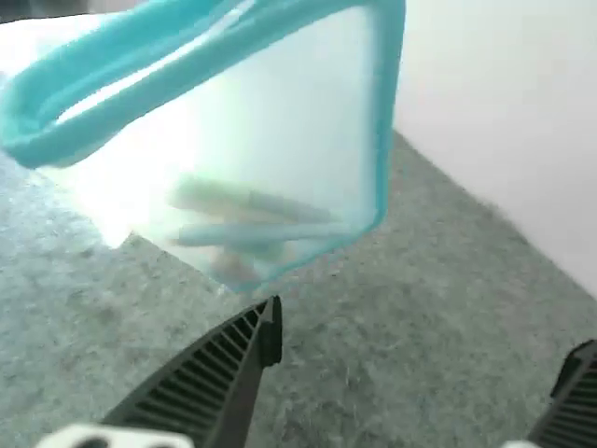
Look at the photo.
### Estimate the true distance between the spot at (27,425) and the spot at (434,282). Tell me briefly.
Estimated: 32.5 centimeters.

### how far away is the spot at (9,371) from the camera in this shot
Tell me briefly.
I'd estimate 27.5 centimeters.

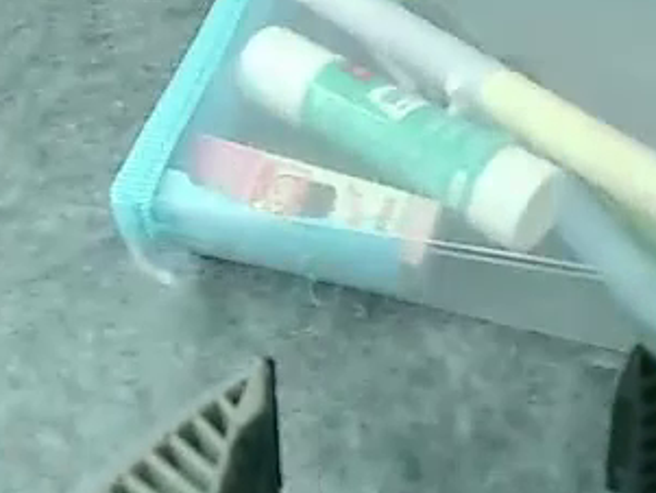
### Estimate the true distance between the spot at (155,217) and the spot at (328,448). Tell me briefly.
Estimated: 6.2 centimeters.

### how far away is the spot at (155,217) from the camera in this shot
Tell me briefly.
I'd estimate 21.2 centimeters.

